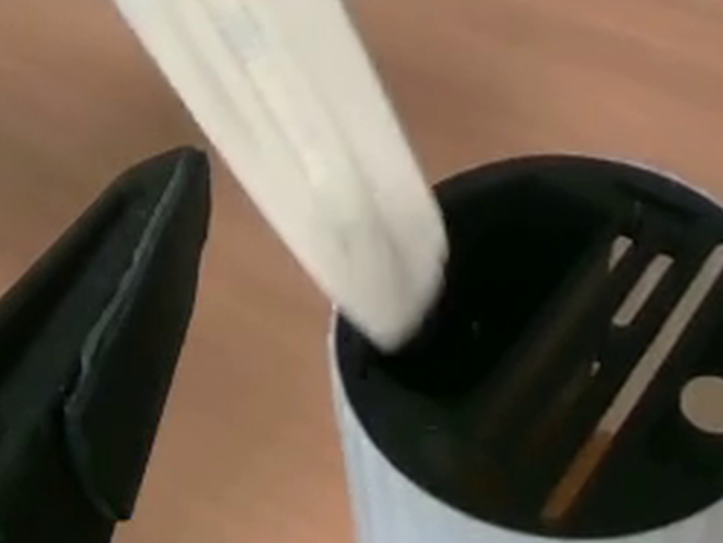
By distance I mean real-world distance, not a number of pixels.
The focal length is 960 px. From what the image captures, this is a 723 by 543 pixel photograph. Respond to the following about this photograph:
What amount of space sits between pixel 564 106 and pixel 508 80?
47 millimetres

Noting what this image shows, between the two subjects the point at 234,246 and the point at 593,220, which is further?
the point at 234,246

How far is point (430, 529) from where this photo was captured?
266 mm

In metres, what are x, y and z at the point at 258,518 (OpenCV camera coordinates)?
(-0.047, 0.116, 0.472)

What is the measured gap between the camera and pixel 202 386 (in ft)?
1.73

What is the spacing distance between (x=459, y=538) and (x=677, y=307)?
0.10 metres

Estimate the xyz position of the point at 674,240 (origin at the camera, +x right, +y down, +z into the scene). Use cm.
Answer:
(10.2, -1.0, 29.9)

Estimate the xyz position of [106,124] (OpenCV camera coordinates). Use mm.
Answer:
(-177, -105, 699)

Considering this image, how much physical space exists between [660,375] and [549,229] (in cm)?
6.4

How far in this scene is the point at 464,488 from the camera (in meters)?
0.26

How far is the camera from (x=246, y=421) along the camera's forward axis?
51.0 centimetres

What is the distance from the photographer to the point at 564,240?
0.31 meters

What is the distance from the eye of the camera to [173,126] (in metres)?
0.69

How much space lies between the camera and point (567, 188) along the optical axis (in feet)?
1.05

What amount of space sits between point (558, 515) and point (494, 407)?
0.04m

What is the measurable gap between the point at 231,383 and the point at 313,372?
0.04 m

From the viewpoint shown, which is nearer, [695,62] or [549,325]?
[549,325]

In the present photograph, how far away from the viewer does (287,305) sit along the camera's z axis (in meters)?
0.56

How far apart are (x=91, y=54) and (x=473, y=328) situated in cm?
55.9

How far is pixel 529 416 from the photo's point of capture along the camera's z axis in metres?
0.27
